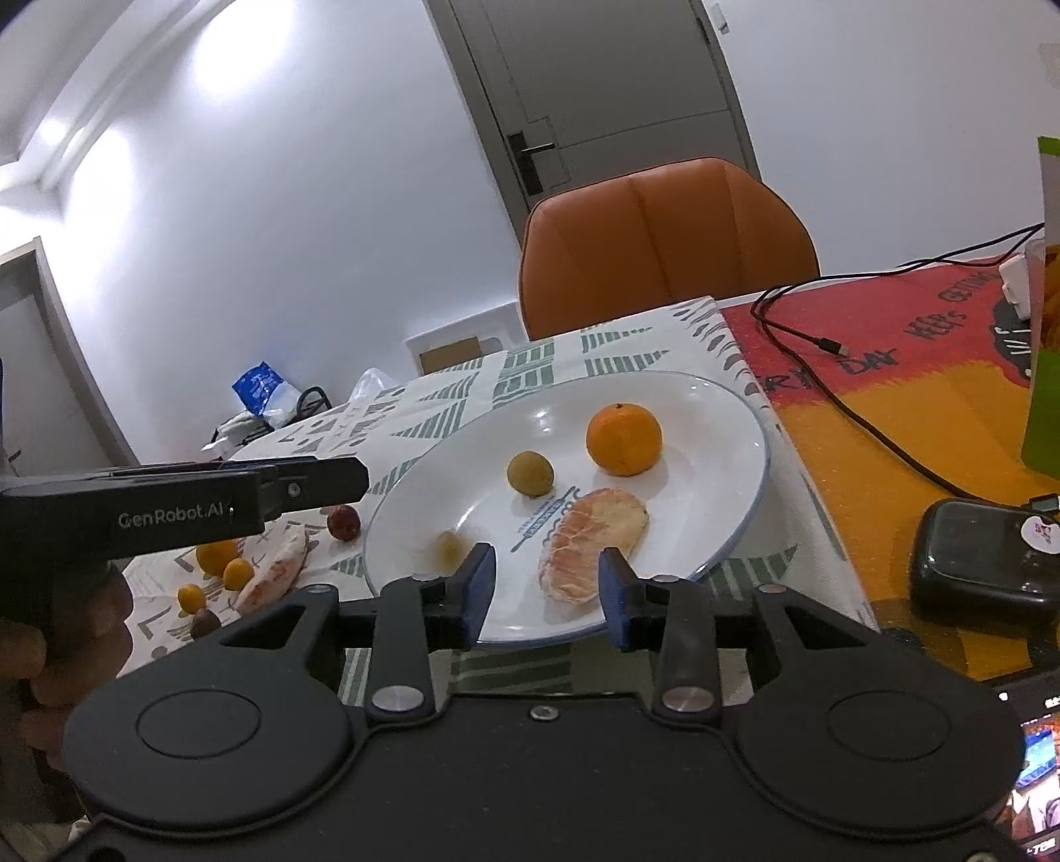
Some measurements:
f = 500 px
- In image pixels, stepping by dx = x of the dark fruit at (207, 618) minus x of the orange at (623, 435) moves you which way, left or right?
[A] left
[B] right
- A
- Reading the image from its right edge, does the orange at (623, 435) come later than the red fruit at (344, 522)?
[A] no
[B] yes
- A
